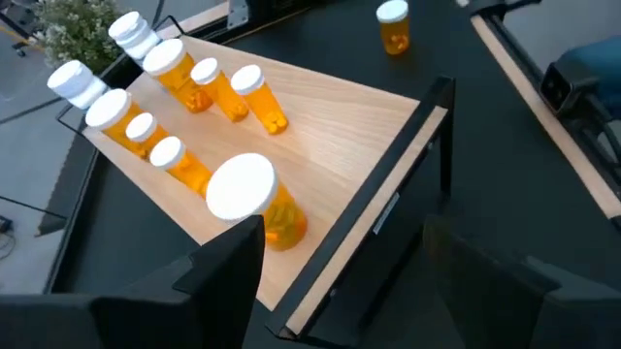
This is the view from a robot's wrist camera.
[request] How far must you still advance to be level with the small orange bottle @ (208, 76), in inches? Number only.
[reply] 7.4
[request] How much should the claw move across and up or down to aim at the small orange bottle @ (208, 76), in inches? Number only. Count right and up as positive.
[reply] [-4.0, +1.8]
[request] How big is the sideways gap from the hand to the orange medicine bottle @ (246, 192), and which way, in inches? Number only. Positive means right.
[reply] -1.9
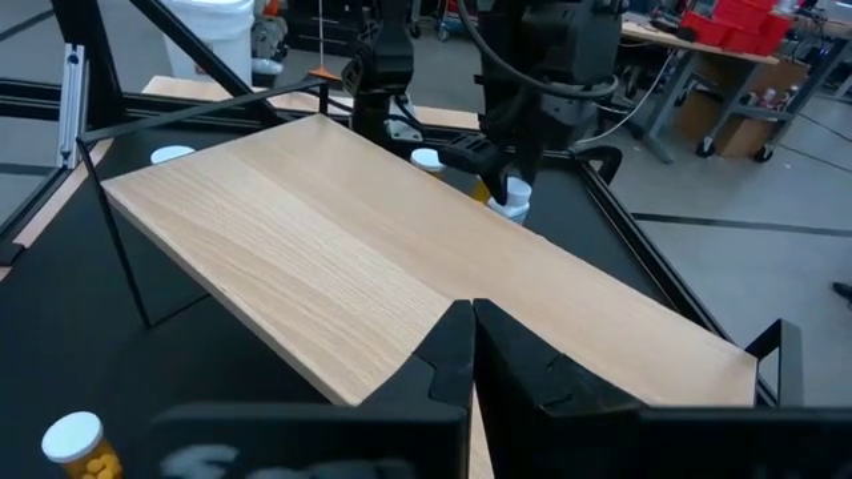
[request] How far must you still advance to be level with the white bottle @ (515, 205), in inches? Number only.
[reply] 15.6
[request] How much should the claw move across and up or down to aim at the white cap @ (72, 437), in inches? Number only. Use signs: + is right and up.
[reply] [-8.3, -5.2]
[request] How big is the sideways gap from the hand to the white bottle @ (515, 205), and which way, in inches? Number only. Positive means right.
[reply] +3.6
